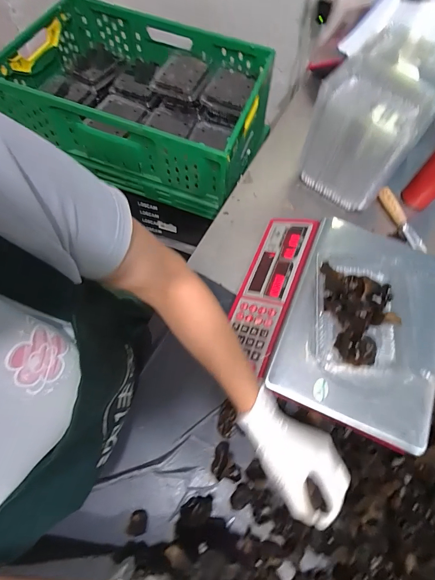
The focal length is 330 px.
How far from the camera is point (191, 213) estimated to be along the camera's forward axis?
893 mm

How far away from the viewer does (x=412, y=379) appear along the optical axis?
17.40 inches

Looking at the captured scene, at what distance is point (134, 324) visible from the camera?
21.45 inches

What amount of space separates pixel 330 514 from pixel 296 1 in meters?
1.223

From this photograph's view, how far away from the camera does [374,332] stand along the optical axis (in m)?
0.454

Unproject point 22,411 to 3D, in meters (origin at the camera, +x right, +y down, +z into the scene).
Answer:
(-0.140, 0.087, 0.250)

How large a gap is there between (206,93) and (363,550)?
0.936 m

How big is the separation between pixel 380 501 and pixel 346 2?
117.0 cm

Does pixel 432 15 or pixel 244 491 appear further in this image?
pixel 432 15

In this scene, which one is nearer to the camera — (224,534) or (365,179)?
(224,534)

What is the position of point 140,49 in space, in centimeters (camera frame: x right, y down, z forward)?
(-21.8, -69.7, 92.8)

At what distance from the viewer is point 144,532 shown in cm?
45.7

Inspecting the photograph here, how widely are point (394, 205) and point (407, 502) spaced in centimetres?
51.7

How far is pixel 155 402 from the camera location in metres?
0.526

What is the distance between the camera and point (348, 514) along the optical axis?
1.463 ft

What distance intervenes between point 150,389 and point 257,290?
235mm

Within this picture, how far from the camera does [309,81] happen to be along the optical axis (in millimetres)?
821

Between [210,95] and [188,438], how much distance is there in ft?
2.522

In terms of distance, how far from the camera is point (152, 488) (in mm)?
474

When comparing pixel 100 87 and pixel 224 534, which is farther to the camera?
pixel 100 87

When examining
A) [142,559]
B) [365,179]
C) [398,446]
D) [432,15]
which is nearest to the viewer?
[398,446]

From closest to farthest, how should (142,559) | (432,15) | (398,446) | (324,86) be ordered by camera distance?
(398,446) → (142,559) → (324,86) → (432,15)

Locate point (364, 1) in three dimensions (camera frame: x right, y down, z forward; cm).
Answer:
(39.9, -78.0, 82.6)
